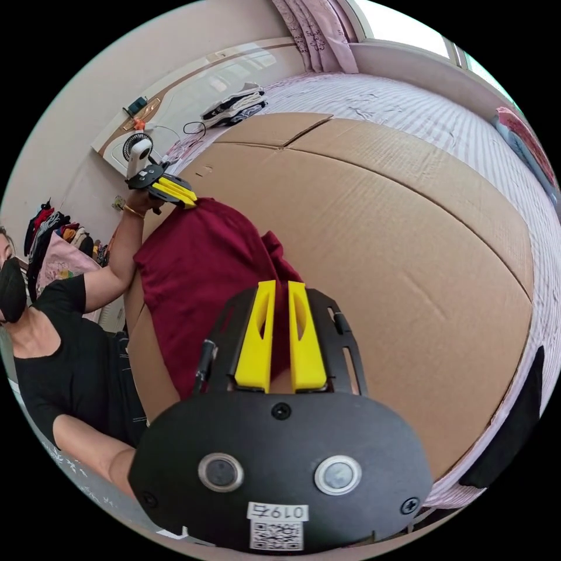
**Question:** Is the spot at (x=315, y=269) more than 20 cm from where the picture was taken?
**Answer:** yes

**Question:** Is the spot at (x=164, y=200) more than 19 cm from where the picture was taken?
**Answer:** yes

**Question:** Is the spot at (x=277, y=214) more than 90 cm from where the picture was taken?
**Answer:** no

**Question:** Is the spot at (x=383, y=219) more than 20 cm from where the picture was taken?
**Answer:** yes

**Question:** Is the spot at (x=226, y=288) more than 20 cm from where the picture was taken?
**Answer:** yes

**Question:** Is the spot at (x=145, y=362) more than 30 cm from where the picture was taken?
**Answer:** yes

